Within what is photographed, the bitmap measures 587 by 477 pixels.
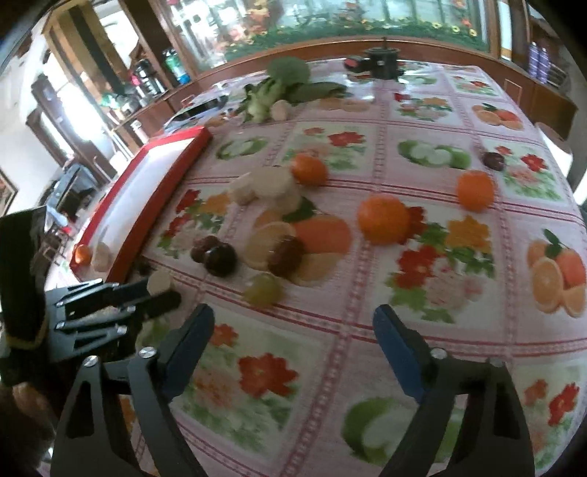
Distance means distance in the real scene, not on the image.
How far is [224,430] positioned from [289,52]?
137.2 centimetres

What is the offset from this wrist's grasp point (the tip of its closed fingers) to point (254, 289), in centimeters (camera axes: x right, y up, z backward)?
(-2.6, 0.6, -2.0)

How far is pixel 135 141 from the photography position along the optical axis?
159.7cm

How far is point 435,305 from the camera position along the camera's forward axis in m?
0.123

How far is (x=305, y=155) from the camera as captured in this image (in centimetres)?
18.6

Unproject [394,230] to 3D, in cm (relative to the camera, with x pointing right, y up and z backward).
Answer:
(6.9, 0.9, -13.9)

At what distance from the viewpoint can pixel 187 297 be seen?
18.2 cm

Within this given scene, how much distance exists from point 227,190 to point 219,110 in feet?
1.011

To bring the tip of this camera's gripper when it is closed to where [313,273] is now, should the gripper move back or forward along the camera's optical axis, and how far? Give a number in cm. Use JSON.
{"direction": "forward", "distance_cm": 3.3}

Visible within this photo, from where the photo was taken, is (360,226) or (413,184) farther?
(413,184)

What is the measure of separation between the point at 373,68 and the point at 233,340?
0.479m

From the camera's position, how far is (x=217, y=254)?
17.0 cm

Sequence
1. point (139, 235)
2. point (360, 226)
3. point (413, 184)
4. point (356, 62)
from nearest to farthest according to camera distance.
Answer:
1. point (360, 226)
2. point (413, 184)
3. point (139, 235)
4. point (356, 62)

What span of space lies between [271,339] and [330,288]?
5.4cm

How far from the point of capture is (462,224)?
0.143 metres

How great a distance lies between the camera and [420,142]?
0.661 ft

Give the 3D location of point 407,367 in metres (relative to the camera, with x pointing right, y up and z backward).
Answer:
(0.045, -0.048, -0.071)

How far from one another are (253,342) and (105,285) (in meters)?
0.146

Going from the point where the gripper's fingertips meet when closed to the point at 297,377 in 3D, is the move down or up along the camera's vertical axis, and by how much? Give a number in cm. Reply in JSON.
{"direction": "down", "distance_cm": 4.9}

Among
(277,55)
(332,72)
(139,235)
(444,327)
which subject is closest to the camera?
(444,327)

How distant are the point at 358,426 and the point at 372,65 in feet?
1.672

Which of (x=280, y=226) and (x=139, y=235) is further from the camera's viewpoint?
(x=139, y=235)

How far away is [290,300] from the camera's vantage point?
0.513 feet

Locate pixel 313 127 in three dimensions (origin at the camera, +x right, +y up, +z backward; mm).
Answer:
(29, 152, -263)

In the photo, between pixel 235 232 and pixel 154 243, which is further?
pixel 154 243

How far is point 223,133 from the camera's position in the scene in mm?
328

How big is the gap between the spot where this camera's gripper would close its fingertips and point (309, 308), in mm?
24
